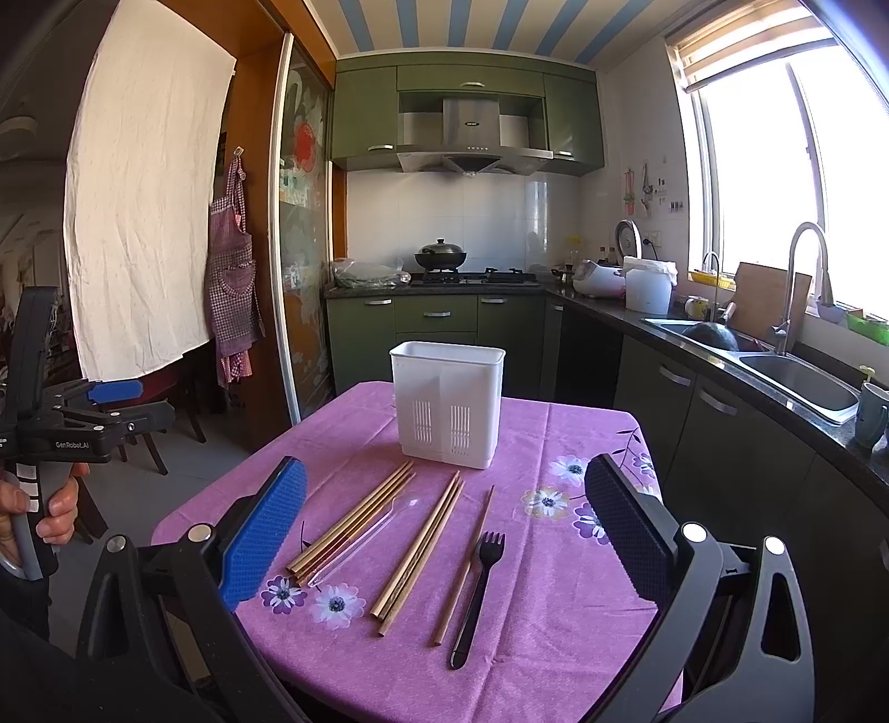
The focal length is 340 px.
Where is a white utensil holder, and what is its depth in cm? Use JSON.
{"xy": [447, 412], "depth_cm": 43.7}
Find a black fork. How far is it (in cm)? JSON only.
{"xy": [478, 595], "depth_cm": 26.1}
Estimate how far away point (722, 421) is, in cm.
56.3
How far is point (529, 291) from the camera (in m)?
1.865
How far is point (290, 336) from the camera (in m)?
1.448
